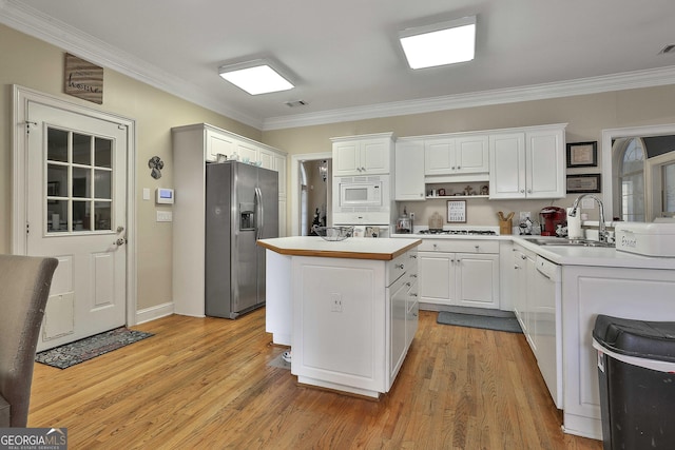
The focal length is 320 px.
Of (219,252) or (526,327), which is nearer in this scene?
(526,327)

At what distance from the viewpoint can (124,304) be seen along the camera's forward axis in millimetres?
3305

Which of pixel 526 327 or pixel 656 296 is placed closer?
pixel 656 296

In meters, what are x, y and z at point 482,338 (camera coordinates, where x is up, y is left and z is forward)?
(-1.07, -1.36, 3.05)

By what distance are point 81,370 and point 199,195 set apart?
1992 mm

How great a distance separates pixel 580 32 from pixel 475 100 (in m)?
1.45

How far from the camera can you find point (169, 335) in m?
3.09

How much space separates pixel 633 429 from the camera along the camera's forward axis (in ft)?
4.26

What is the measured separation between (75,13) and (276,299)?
9.12ft

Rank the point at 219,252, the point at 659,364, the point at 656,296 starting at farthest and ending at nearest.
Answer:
the point at 219,252 → the point at 656,296 → the point at 659,364

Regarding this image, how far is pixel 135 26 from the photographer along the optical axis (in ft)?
9.05

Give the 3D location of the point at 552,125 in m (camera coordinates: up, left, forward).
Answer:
(1.13, -2.45, 3.70)

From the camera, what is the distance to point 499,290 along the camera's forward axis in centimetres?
365

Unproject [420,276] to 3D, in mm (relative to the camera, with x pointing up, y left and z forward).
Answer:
(-630, -1009, 3959)

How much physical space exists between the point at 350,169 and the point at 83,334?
3.43 meters

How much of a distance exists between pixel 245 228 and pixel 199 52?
1.89m

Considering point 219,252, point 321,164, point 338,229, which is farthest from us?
point 321,164

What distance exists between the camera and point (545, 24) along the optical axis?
2707mm

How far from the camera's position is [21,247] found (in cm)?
252

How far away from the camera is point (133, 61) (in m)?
3.29

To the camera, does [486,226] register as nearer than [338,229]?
No

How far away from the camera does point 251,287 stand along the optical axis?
3924mm

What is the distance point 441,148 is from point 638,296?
2.97 m
